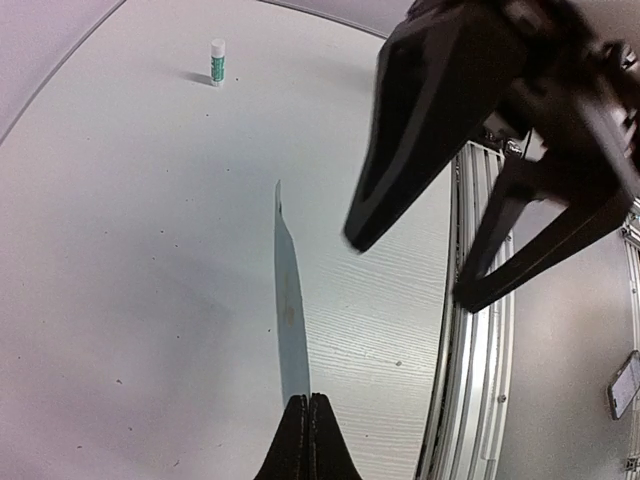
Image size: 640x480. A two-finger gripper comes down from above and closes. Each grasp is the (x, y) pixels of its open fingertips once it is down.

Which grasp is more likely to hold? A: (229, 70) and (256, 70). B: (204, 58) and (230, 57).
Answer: B

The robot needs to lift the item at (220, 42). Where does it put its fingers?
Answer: [[205, 58], [231, 59]]

